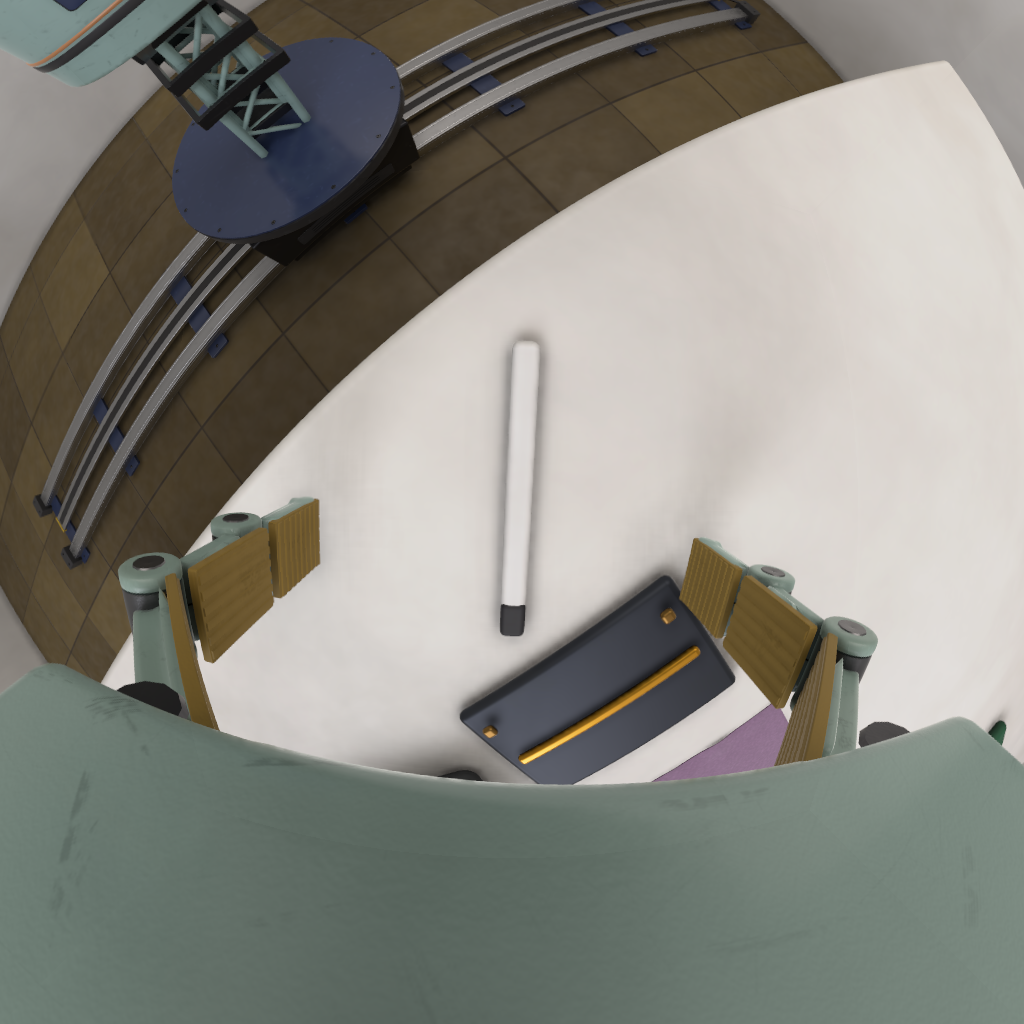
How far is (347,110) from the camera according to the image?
0.506m

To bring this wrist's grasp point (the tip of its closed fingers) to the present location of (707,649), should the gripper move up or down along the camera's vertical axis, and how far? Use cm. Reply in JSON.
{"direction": "down", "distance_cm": 6.3}

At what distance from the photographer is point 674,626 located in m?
0.228

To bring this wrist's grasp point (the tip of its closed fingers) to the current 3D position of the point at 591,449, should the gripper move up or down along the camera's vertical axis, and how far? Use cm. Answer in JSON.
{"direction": "up", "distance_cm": 4.9}

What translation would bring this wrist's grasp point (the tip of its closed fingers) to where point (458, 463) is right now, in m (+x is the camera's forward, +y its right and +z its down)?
(0.014, -0.023, -0.042)

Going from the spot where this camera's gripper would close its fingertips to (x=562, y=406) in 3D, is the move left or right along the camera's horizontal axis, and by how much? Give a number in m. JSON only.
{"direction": "right", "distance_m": 0.027}

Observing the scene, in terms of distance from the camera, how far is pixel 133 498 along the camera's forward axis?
928 millimetres

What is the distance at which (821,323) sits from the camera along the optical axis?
196 mm

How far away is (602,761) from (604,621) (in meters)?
0.108

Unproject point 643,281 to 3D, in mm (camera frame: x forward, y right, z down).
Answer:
(192, 65, -115)

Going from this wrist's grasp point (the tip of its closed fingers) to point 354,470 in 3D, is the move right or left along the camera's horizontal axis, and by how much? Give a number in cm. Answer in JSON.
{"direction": "left", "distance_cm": 7.7}

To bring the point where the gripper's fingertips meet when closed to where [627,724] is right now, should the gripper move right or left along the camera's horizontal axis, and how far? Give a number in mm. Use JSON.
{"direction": "right", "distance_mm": 74}

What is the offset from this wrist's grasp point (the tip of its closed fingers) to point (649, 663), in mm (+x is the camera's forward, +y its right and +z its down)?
(34, 81, 68)

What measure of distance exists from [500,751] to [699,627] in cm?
14.3

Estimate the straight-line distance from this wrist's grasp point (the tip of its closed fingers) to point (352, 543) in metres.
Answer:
0.085

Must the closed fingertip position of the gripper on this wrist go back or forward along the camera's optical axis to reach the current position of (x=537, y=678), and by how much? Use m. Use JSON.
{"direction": "forward", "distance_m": 0.035}

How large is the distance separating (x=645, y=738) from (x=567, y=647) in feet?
0.302

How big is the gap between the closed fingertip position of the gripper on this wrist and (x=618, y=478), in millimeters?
69

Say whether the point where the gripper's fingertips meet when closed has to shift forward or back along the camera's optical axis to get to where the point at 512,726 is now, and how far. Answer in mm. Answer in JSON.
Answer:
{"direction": "forward", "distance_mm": 43}

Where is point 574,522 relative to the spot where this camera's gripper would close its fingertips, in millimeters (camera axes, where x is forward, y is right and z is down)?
(23, 34, -13)
